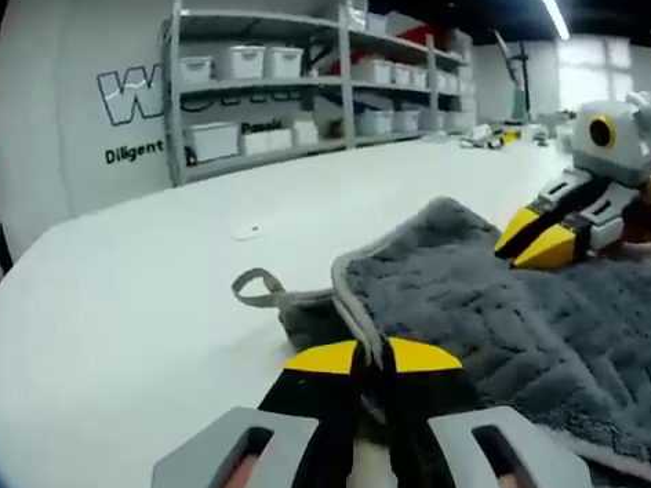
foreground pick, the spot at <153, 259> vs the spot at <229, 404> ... The spot at <229, 404>.
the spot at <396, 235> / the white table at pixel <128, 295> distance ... 25.5 cm.
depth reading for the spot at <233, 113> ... 239.1 cm.
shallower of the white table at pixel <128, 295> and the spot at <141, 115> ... The white table at pixel <128, 295>.
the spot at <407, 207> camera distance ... 39.1 cm.
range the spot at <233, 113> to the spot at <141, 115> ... 87.2 cm.
